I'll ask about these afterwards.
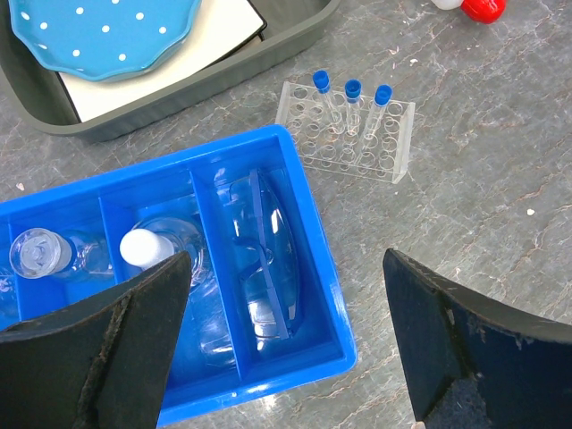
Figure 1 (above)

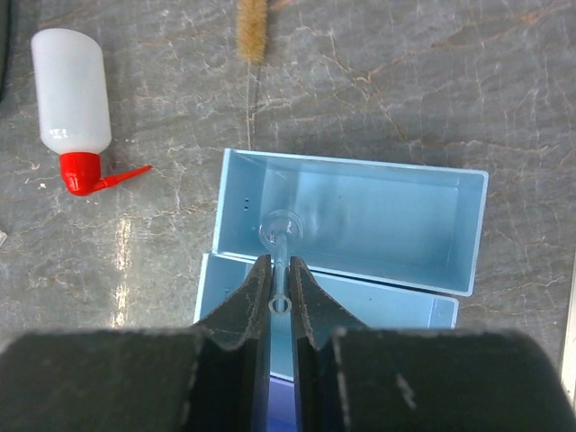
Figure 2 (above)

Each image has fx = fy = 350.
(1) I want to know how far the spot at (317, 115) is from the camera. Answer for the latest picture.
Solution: 30.5 centimetres.
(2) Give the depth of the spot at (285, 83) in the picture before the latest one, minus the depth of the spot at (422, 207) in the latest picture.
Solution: 7.5 centimetres.
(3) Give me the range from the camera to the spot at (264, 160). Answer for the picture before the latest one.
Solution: 32.3 centimetres.
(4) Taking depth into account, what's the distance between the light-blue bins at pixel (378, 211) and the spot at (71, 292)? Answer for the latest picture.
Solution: 32.4 centimetres.
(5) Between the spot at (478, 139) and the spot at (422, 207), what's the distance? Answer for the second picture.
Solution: 6.8 centimetres.
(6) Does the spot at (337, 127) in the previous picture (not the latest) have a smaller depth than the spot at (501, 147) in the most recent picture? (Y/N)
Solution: N.
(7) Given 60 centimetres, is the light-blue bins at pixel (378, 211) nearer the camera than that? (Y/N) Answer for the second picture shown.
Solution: Y.
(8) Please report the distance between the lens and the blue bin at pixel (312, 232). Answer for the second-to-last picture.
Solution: 27.3 centimetres.
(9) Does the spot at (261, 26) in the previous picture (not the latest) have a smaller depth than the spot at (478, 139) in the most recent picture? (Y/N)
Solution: N.
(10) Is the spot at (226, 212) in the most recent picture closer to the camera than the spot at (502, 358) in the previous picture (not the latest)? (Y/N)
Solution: N.
